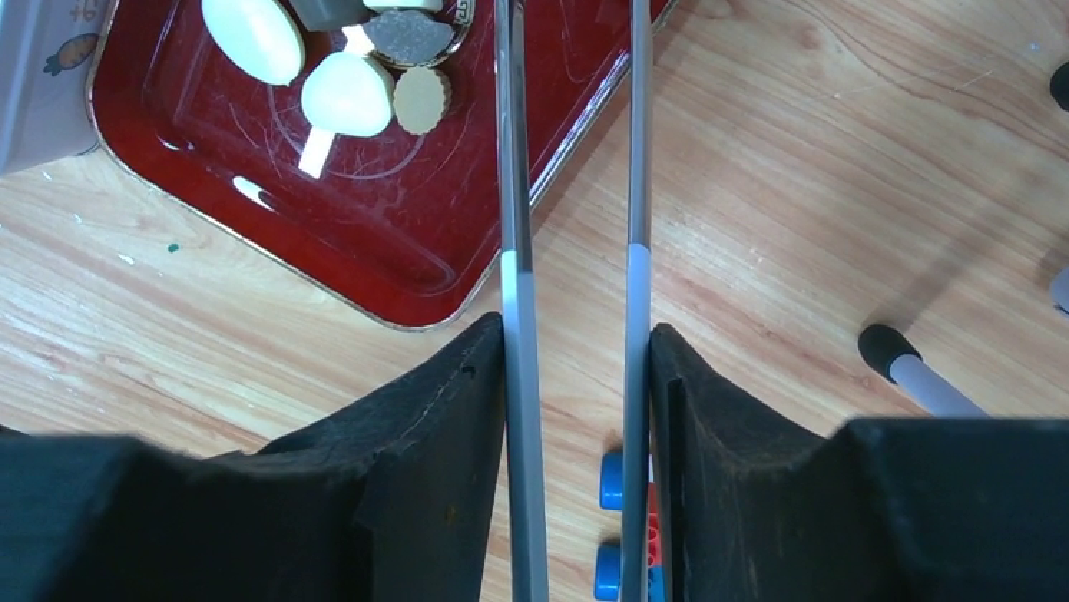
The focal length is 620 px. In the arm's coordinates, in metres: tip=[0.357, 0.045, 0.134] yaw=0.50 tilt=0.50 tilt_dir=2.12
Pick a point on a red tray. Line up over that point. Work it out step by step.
Red tray: pixel (381, 228)
Where the gripper would land: (597, 193)
Error right in the picture ~ -0.095 m
Error up in the picture ~ -0.015 m
Picture right, in the arm's axes = (cos(yaw), sin(yaw)) = (cos(0.50), sin(0.50)) = (0.878, 0.479)
Picture up, in the arm's axes = (-sin(yaw), cos(yaw)) = (-0.479, 0.878)
Move = error right * picture right + error up * picture up = -0.095 * (0.878, 0.479) + (-0.015) * (-0.479, 0.878) = (-0.076, -0.059) m
Target = tip + move = (0.357, 0.045) + (-0.076, -0.059) = (0.281, -0.014) m
Length of the move = sqrt((-0.076)**2 + (-0.059)**2) = 0.096 m
Lined up to begin with (within 0.02 m)? 0.096 >= 0.02, so no
